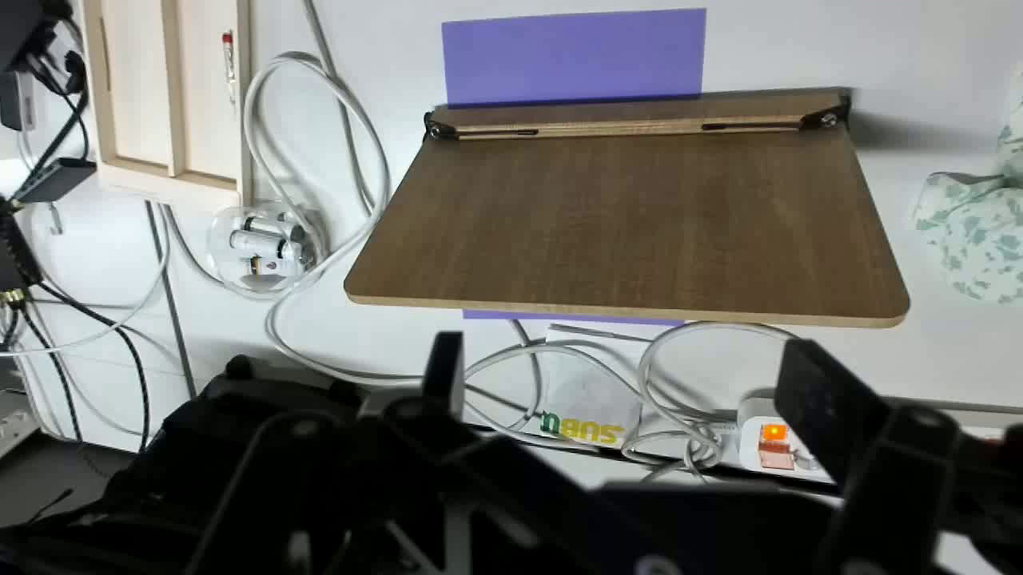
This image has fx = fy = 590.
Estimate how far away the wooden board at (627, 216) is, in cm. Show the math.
True size: about 39.4 cm
Endpoints: (388, 207), (881, 227)
Size in pixels = sqrt((881 - 388)^2 + (227 - 207)^2) = 493 px
Depth = focal length * true size / size in pixels = 590 * 39.4 / 493 = 47.2 cm
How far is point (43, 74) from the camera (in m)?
0.727
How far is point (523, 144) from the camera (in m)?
0.578
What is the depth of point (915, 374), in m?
0.627
